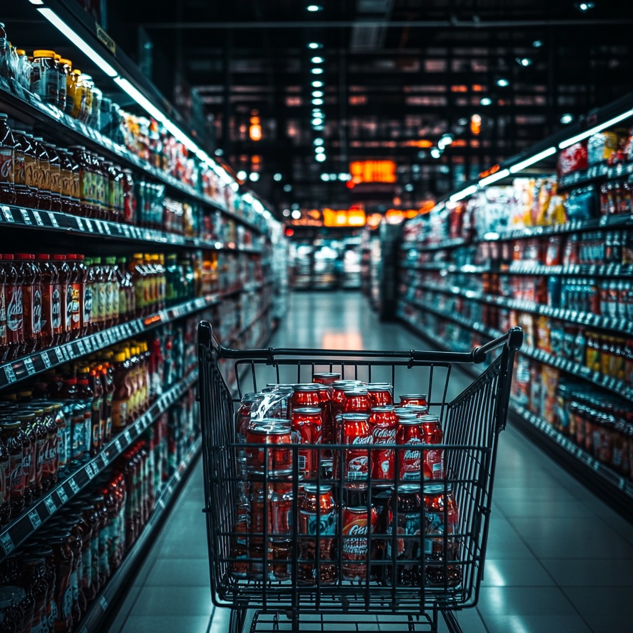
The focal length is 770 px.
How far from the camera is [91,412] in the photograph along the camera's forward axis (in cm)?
273

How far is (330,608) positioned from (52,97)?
1.78m

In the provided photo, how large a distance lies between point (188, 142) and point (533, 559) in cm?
320

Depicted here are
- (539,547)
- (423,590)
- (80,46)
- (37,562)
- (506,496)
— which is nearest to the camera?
(423,590)

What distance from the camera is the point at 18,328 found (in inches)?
83.7

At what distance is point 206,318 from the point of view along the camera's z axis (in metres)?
5.94

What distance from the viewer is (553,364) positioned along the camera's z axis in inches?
204

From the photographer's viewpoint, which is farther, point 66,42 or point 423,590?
point 66,42

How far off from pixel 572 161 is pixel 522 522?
2.38 m

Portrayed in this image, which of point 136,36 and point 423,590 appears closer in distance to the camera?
point 423,590

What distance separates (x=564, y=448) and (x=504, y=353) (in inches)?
137

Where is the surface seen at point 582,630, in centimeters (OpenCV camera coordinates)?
(96, 114, 280)

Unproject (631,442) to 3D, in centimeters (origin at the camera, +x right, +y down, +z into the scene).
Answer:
(164, 66, 403)

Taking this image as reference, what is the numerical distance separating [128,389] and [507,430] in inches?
147

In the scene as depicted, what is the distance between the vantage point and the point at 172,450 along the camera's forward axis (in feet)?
14.2

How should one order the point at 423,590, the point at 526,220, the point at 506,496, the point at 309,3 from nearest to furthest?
the point at 423,590 → the point at 506,496 → the point at 526,220 → the point at 309,3

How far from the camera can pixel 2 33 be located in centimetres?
200

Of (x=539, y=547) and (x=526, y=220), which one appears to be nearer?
(x=539, y=547)

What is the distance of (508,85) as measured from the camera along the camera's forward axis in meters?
11.5

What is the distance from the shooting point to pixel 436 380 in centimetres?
880

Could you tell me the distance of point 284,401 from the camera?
205cm

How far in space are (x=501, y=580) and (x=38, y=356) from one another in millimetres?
2149

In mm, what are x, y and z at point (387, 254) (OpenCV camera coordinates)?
(1607, -1399, 17406)
